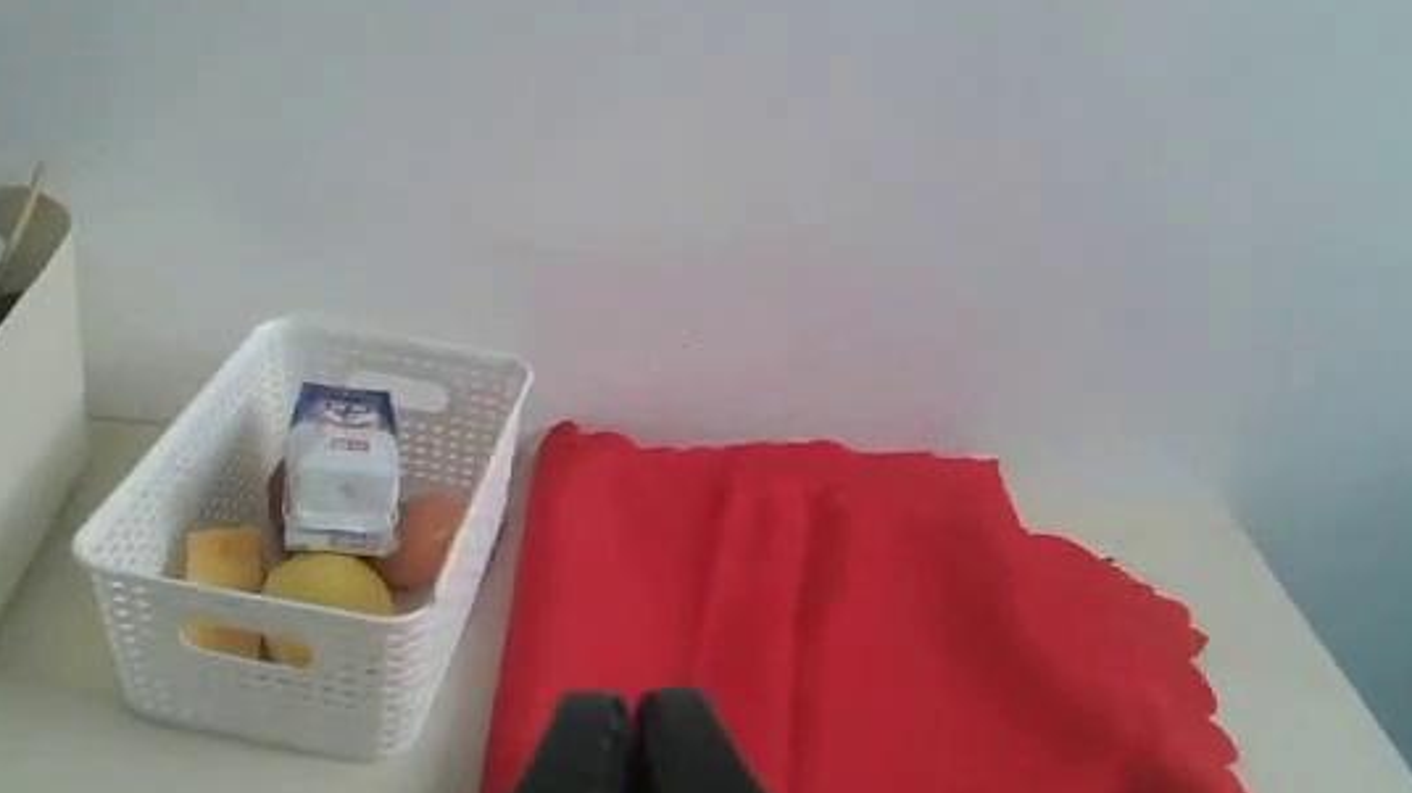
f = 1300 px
the milk carton est. width	5.4 centimetres.
greater camera distance (the red cloth, the white lattice basket)	The red cloth.
depth at the milk carton	56.8 centimetres.
